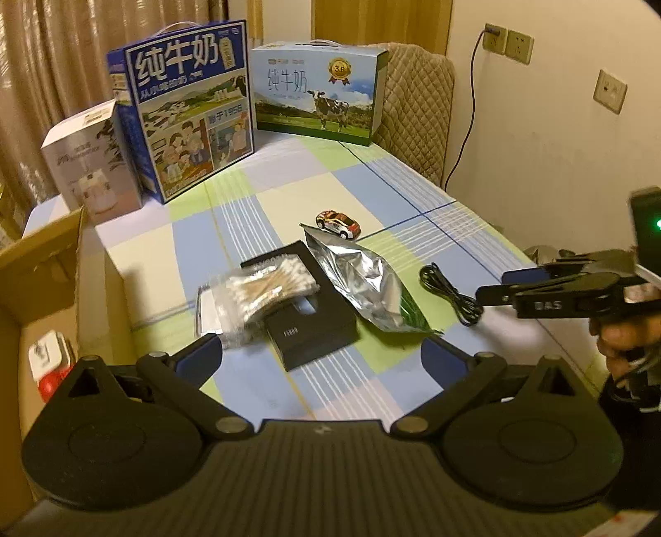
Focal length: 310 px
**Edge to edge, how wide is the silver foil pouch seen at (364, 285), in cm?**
6.1 cm

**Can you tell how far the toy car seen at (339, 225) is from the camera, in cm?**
42.4 cm

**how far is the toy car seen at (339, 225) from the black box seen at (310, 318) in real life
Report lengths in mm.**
174 mm

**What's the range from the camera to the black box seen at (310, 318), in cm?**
28.8 cm

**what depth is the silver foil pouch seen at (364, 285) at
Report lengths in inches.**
12.5 in

